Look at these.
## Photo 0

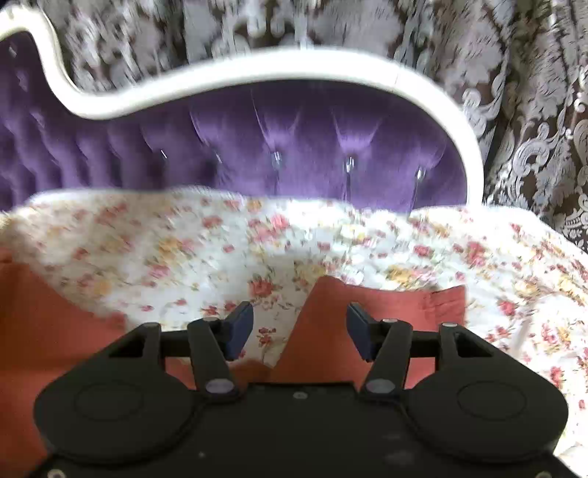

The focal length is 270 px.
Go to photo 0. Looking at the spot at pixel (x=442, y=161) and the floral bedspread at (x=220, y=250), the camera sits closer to the floral bedspread at (x=220, y=250).
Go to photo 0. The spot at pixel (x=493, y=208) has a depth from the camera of 35.8 cm.
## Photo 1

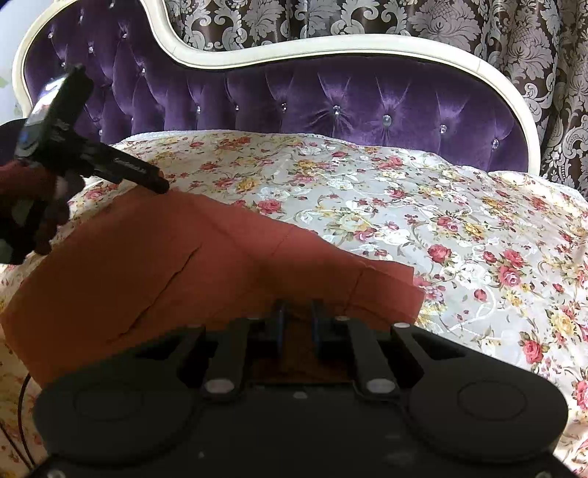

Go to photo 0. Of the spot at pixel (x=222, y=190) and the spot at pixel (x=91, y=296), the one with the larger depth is the spot at pixel (x=222, y=190).
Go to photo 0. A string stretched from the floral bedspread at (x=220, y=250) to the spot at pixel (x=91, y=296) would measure 15.1 cm.
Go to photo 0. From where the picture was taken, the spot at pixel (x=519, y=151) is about 30.8 cm away.
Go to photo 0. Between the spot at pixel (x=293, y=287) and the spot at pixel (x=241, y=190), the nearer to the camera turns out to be the spot at pixel (x=293, y=287).
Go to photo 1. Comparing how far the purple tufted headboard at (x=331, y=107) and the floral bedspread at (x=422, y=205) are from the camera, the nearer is the floral bedspread.
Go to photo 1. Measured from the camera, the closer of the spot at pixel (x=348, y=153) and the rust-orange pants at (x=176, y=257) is the rust-orange pants at (x=176, y=257).
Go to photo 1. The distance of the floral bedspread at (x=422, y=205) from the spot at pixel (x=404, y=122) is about 20.0 cm.
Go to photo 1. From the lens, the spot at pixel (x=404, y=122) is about 39.8 cm away.
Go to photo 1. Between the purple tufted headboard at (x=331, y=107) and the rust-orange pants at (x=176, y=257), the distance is 36.9 cm.
